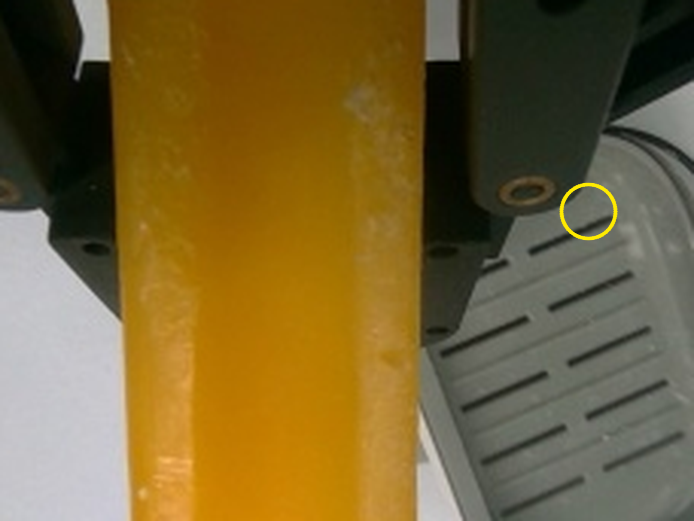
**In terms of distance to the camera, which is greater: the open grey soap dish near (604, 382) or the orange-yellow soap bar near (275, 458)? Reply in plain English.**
The open grey soap dish, I'd say.

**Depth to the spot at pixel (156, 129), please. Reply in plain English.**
About 7.2 cm from the camera.

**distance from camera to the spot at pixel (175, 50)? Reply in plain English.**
The depth is 7.1 cm.

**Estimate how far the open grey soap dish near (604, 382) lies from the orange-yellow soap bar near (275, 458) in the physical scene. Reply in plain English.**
It comes to 12.9 cm.

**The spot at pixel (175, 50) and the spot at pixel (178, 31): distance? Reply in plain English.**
Approximately 0.2 cm.

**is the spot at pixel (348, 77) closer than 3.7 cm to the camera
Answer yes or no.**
No.

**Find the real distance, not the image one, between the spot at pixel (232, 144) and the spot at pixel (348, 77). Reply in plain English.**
It comes to 1.4 cm.

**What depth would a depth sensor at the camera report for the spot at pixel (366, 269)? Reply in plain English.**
7.4 cm from the camera.

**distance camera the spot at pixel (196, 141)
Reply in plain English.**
Close to 7.2 cm.

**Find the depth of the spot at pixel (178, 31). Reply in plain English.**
About 7.1 cm.

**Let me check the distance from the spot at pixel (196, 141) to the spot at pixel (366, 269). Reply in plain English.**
approx 2.3 cm

